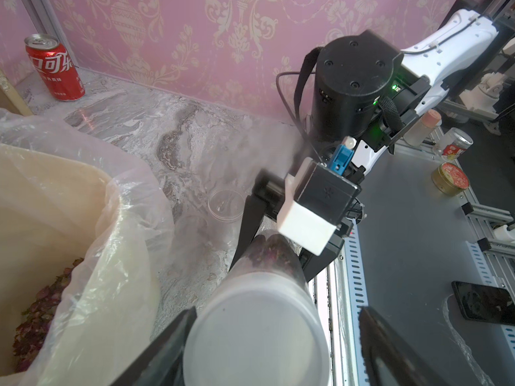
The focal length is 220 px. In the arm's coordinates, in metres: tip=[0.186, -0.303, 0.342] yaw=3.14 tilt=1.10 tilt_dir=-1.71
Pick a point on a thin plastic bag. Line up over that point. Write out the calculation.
Thin plastic bag: at (64, 199)
Where the gripper would land: (228, 348)
Offset right in the image ≈ -0.173 m
Offset up in the image ≈ 0.099 m
Image right, in the arm's axes = (cos(yaw), sin(yaw)) = (cos(3.14), sin(3.14)) = (-1.000, 0.002)
Image up, in the arm's axes = (-sin(yaw), cos(yaw)) = (-0.002, -1.000)
Move = offset right × image right + offset up × image up = -0.173 × (-1.000, 0.002) + 0.099 × (-0.002, -1.000) = (0.173, -0.099) m
New position = tip + move = (0.186, -0.303) + (0.173, -0.099) = (0.359, -0.402) m
Distance to move = √(0.173² + (-0.099)²) = 0.199 m
Lined up before the move (within 0.02 m)? 0.199 ≥ 0.02, so no
